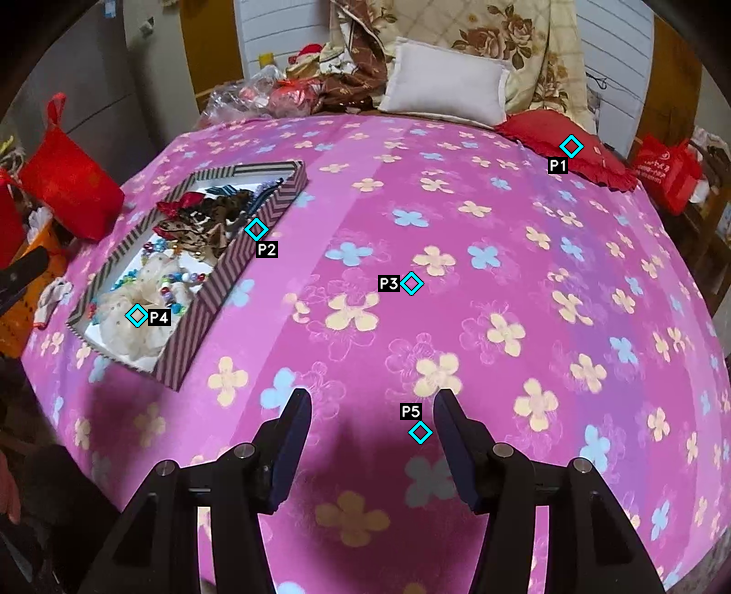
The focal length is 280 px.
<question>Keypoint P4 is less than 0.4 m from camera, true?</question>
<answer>yes</answer>
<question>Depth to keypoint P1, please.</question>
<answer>The camera is 0.439 m from keypoint P1.</answer>
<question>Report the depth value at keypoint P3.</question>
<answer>That's 0.252 m.</answer>
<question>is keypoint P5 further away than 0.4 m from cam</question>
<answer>no</answer>
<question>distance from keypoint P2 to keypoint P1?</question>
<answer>I get 0.707 m.</answer>
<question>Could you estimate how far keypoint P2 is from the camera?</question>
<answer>Approximately 0.271 m.</answer>
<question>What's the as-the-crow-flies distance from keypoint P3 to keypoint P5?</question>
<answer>About 0.132 m apart.</answer>
